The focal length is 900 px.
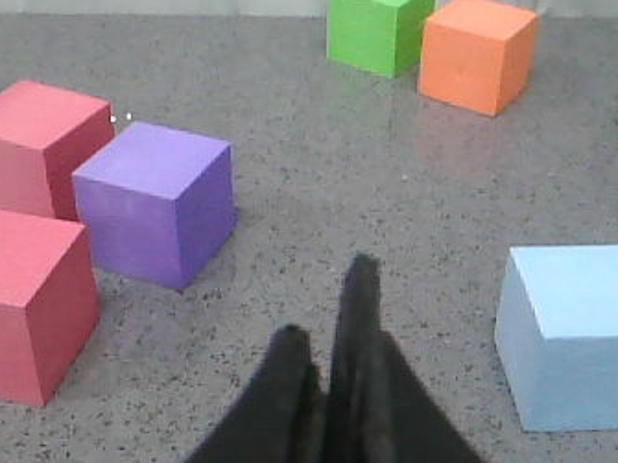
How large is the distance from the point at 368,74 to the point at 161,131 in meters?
0.237

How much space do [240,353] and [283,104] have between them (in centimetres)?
25.2

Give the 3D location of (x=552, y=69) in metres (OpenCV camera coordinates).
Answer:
(0.189, -0.126, 0.691)

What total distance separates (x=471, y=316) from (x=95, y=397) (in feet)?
0.618

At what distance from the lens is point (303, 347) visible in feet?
0.392

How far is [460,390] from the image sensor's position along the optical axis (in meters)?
0.425

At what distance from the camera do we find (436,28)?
618 mm

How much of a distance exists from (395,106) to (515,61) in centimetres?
8.9

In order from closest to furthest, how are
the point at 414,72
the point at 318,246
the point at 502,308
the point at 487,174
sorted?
the point at 502,308
the point at 318,246
the point at 487,174
the point at 414,72

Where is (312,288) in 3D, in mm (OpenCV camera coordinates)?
(2, 30, 481)

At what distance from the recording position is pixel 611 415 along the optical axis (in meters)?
0.400

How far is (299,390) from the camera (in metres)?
0.106

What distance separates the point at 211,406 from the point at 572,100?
1.233ft

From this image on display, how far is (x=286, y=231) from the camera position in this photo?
0.522 meters

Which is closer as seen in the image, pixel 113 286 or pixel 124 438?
pixel 124 438

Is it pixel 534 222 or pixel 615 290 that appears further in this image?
pixel 534 222

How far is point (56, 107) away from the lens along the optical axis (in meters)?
0.513

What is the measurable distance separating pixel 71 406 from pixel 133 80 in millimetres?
320

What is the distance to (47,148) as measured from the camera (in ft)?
1.575

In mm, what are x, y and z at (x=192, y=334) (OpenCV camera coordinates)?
(-57, 51, 453)

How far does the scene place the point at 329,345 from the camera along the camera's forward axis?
0.448 meters

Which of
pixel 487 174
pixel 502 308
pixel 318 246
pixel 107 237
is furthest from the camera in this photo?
pixel 487 174

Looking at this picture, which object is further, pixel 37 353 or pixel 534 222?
pixel 534 222
